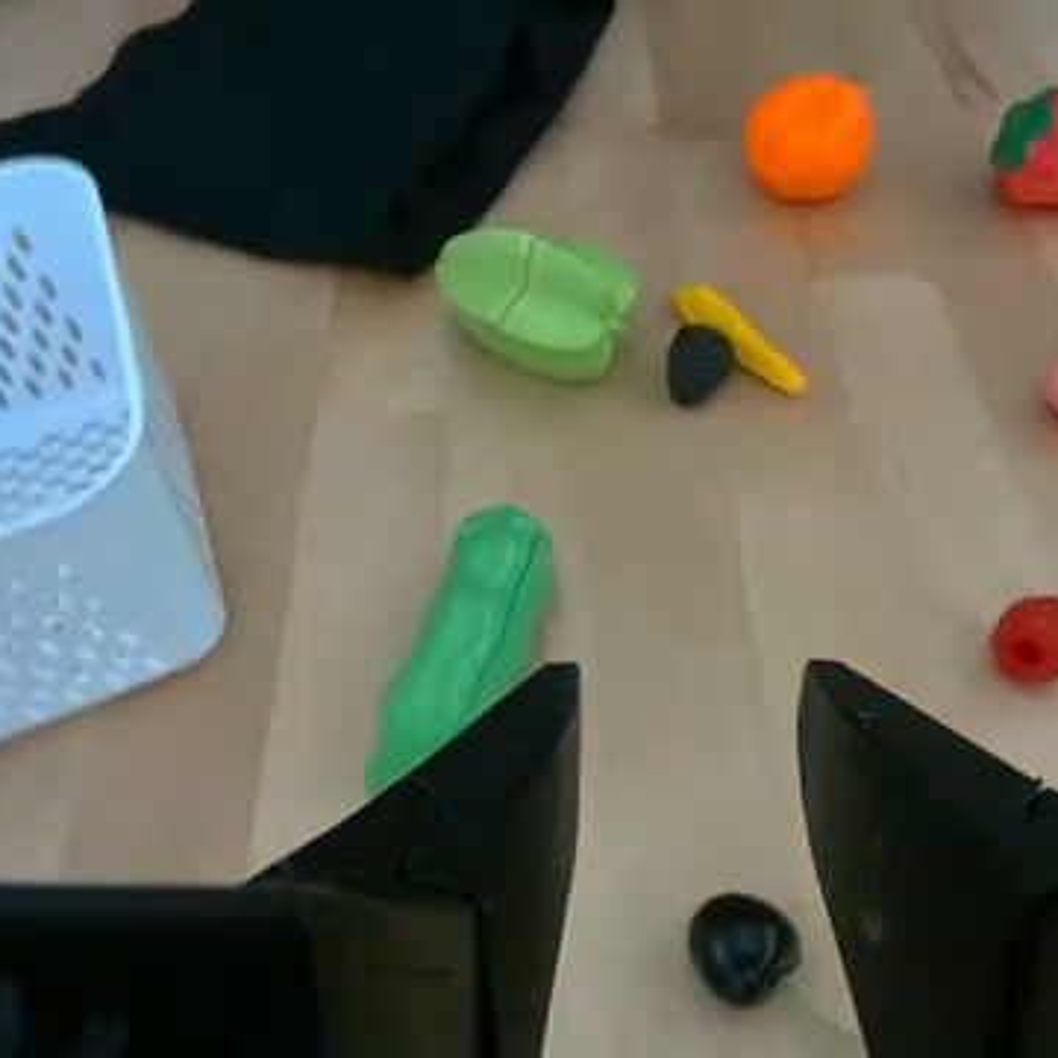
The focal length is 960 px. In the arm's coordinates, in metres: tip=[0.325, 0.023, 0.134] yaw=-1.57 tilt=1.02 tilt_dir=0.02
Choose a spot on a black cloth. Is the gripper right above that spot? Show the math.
Black cloth: at (310, 130)
Where the gripper would land: (671, 1001)
Offset right in the picture: about -0.145 m
Offset up in the picture: about 0.342 m
Picture right, in the arm's axes = (cos(yaw), sin(yaw)) = (cos(-1.57), sin(-1.57)) = (0.001, -1.000)
Picture up, in the arm's axes = (-sin(yaw), cos(yaw)) = (1.000, 0.001)
Move = offset right * picture right + offset up * picture up = -0.145 * (0.001, -1.000) + 0.342 * (1.000, 0.001) = (0.342, 0.145) m
Target = tip + move = (0.325, 0.023) + (0.342, 0.145) = (0.667, 0.168) m
Distance to move = sqrt(0.342^2 + 0.145^2) = 0.371 m
Lined up (within 0.02 m)? 0.371 >= 0.02, so no
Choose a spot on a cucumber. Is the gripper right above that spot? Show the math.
Cucumber: at (465, 662)
Where the gripper would land: (671, 1001)
Offset right in the picture: about -0.051 m
Offset up in the picture: about 0.074 m
Picture right, in the arm's axes = (cos(yaw), sin(yaw)) = (cos(-1.57), sin(-1.57)) = (0.001, -1.000)
Picture up, in the arm's axes = (-sin(yaw), cos(yaw)) = (1.000, 0.001)
Move = offset right * picture right + offset up * picture up = -0.051 * (0.001, -1.000) + 0.074 * (1.000, 0.001) = (0.074, 0.051) m
Target = tip + move = (0.325, 0.023) + (0.074, 0.051) = (0.399, 0.074) m
Distance to move = sqrt(0.074^2 + 0.051^2) = 0.090 m
Lined up (within 0.02 m)? 0.090 >= 0.02, so no
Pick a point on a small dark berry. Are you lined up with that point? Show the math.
Small dark berry: at (700, 357)
Where the gripper would land: (671, 1001)
Offset right in the picture: about 0.017 m
Offset up in the picture: about 0.198 m
Picture right, in the arm's axes = (cos(yaw), sin(yaw)) = (cos(-1.57), sin(-1.57)) = (0.001, -1.000)
Picture up, in the arm's axes = (-sin(yaw), cos(yaw)) = (1.000, 0.001)
Move = offset right * picture right + offset up * picture up = 0.017 * (0.001, -1.000) + 0.198 * (1.000, 0.001) = (0.198, -0.017) m
Target = tip + move = (0.325, 0.023) + (0.198, -0.017) = (0.523, 0.006) m
Distance to move = sqrt(0.198^2 + (-0.017)^2) = 0.199 m
Lined up (within 0.02 m)? 0.199 >= 0.02, so no
